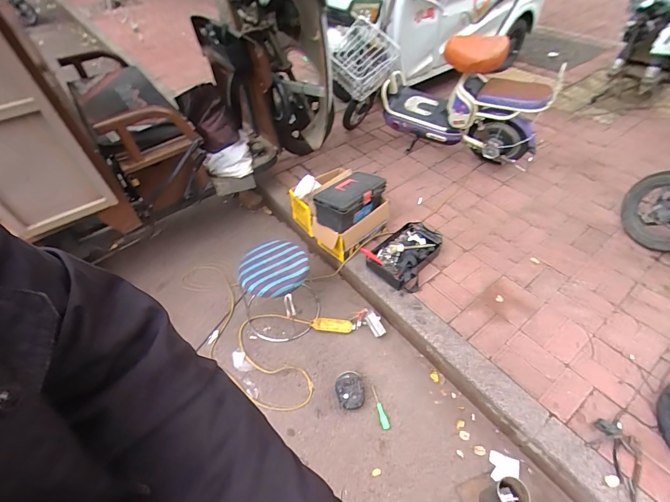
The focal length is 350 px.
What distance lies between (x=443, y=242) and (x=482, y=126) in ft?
2.290

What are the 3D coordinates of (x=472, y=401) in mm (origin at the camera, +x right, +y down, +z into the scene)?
(515, 565, 1289)

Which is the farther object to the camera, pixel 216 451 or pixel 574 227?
pixel 574 227

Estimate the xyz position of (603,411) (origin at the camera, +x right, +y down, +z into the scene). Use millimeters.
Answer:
(894, 536, 1150)

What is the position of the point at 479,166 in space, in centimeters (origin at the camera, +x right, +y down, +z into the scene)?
(85.9, -50.1, 205.5)

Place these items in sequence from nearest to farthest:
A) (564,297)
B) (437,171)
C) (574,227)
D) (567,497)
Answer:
(567,497) < (564,297) < (574,227) < (437,171)

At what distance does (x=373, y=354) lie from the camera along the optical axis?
1.477 metres

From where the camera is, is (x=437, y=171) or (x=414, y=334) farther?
(x=437, y=171)

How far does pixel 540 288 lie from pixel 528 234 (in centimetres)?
33.6

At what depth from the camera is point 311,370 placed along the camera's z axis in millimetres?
1419

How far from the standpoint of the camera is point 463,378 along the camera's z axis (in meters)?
1.288

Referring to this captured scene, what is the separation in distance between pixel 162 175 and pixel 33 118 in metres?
0.456

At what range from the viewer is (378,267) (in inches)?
62.28

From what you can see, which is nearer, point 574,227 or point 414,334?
point 414,334

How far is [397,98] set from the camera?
2.110 meters

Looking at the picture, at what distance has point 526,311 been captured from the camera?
1419 millimetres

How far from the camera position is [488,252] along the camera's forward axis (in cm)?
164.6

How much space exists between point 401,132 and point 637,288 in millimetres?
1424

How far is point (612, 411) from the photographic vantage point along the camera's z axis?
1.148 metres

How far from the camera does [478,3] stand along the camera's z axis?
6.651 feet

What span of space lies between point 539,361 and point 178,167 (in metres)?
1.577

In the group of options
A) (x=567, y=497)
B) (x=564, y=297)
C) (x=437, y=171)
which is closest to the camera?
(x=567, y=497)

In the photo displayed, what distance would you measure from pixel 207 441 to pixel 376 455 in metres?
1.154
